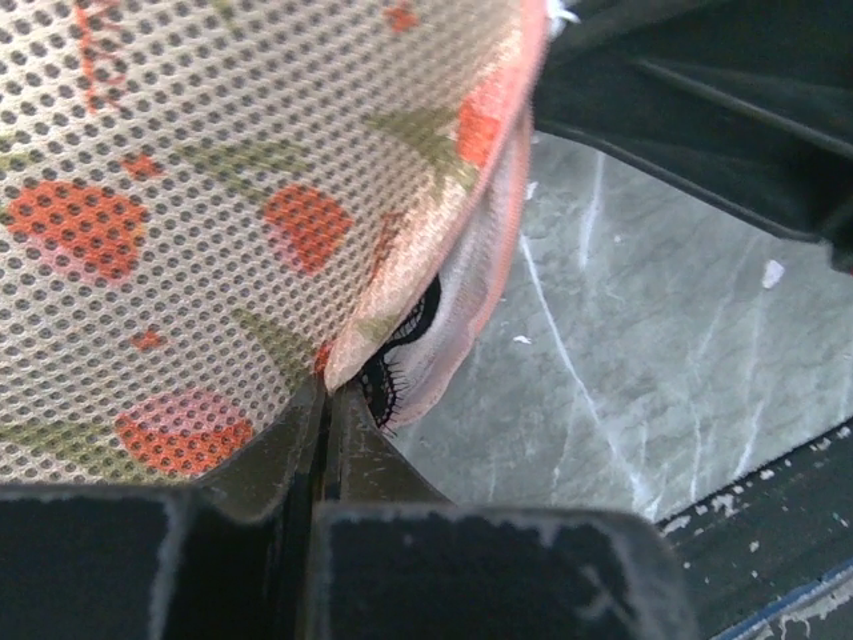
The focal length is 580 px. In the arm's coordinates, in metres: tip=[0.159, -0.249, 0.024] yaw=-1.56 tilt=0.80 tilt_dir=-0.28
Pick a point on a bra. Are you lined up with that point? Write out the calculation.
Bra: at (401, 350)
Going straight down, the gripper lands at: (318, 375)
Offset right in the image: about 0.019 m
Offset up in the image: about 0.010 m
Image right, in the arm's axes = (cos(yaw), sin(yaw)) = (cos(-1.56), sin(-1.56)) = (0.011, -1.000)
Image up, in the arm's axes = (-sin(yaw), cos(yaw)) = (1.000, 0.011)
Move = offset right * image right + offset up * image up = 0.019 * (0.011, -1.000) + 0.010 * (1.000, 0.011) = (0.010, -0.019) m
New position = tip + move = (0.159, -0.249) + (0.010, -0.019) = (0.169, -0.268) m
Length of the move = sqrt(0.010^2 + (-0.019)^2) = 0.021 m
Lined up (within 0.02 m)? 0.021 >= 0.02, so no
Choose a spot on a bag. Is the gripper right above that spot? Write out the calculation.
Bag: at (128, 200)
Going straight down, the gripper lands at: (318, 375)
Offset right in the image: about -0.046 m
Offset up in the image: about 0.045 m
Image right, in the arm's axes = (cos(yaw), sin(yaw)) = (cos(-1.56), sin(-1.56)) = (0.011, -1.000)
Image up, in the arm's axes = (-sin(yaw), cos(yaw)) = (1.000, 0.011)
Move = offset right * image right + offset up * image up = -0.046 * (0.011, -1.000) + 0.045 * (1.000, 0.011) = (0.044, 0.046) m
New position = tip + move = (0.159, -0.249) + (0.044, 0.046) = (0.203, -0.203) m
Length of the move = sqrt(0.044^2 + 0.046^2) = 0.064 m
Lined up (within 0.02 m)? 0.064 >= 0.02, so no
